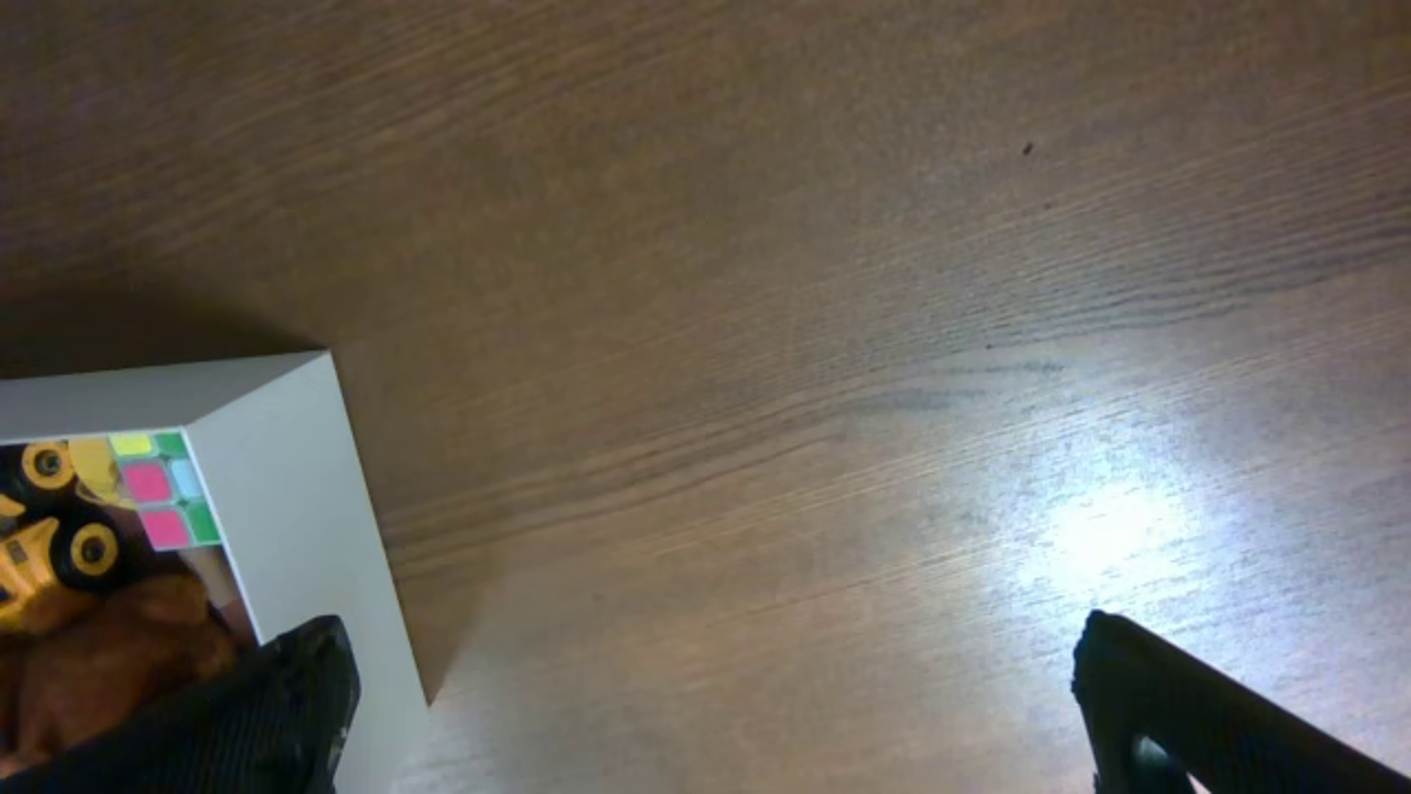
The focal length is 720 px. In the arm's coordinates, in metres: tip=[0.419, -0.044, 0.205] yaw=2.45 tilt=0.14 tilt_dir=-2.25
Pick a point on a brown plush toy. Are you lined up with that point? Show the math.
Brown plush toy: pixel (115, 649)
Where the gripper would land: (703, 330)
Gap right in the picture ~ -0.240 m
Gap up in the picture ~ -0.123 m
Picture right, in the arm's axes = (cos(yaw), sin(yaw)) = (cos(2.45), sin(2.45)) = (-0.770, 0.638)
Picture up, in the arm's axes = (-sin(yaw), cos(yaw)) = (-0.638, -0.770)
Move = gap right * picture right + gap up * picture up = -0.240 * (-0.770, 0.638) + (-0.123) * (-0.638, -0.770) = (0.263, -0.058) m
Goal = tip + move = (0.419, -0.044) + (0.263, -0.058) = (0.682, -0.102) m
Length of the move = sqrt(0.263**2 + (-0.058)**2) = 0.269 m
Lined up (within 0.02 m)? 0.269 >= 0.02, so no
